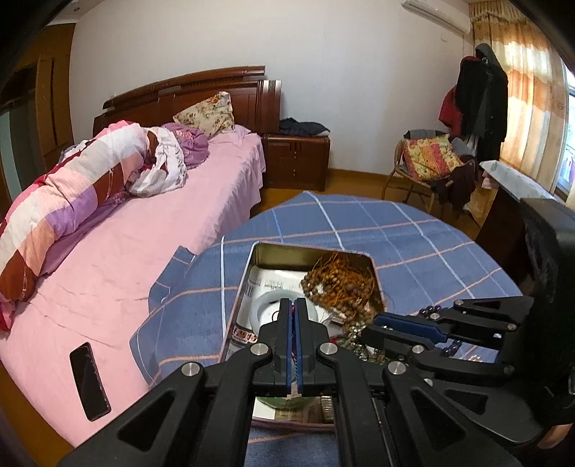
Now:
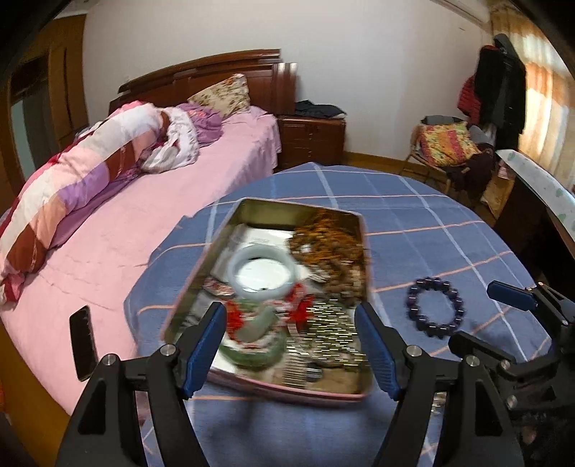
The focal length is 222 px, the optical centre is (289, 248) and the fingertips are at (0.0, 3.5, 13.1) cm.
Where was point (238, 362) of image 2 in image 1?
[276, 406]
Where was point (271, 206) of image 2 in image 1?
[283, 248]
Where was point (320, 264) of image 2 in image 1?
[338, 307]
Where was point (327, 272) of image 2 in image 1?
[345, 313]
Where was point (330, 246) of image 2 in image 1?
[345, 287]
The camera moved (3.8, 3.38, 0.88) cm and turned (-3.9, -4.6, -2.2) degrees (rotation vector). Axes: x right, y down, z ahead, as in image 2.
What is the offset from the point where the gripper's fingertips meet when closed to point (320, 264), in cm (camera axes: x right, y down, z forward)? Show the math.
In image 1: (338, 307)
Lens distortion: small
Without the rotation = (338, 307) rotated by (3.9, 4.6, 2.2) degrees = (354, 294)
Parallax in x = 354 - 320 = 34 px
Pixels from centre = 354 - 289 = 65 px
Depth = (focal length * move right - pixels from centre * move ahead) / parallax = (222 * 3.8 - 65 * 0.88) / 34 = (843.6 - 57.2) / 34 = 786.4 / 34 = 23.1 cm
Right of the camera = (x - centre x) * depth / focal length = (320 - 289) * 23.1 / 222 = 3.2 cm
Down from the camera = (y - centre y) * depth / focal length = (264 - 248) * 23.1 / 222 = 1.7 cm
From the fingertips = (right, down, depth) - fingertips = (3.2, 1.7, 23.1) - (0.0, 3.5, 13.1) = (3.2, -1.8, 10.0) cm
Between the fingers? no
